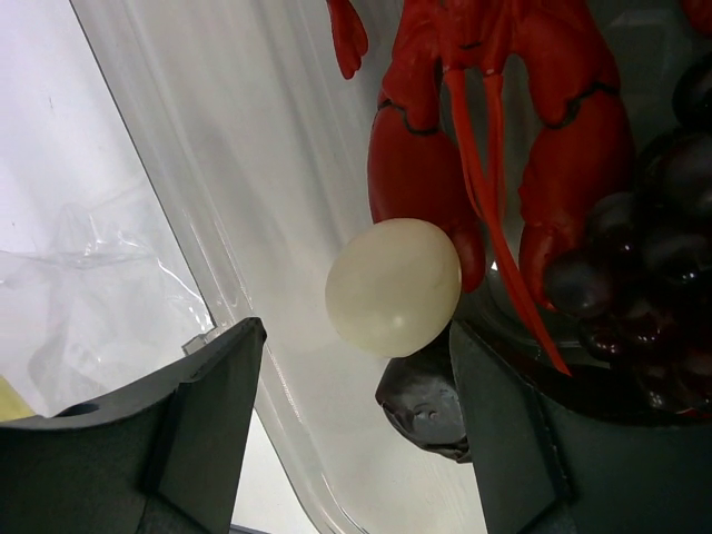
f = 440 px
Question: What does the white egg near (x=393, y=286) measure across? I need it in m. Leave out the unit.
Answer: 0.04

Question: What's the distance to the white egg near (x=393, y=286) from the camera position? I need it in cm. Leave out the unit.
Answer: 14

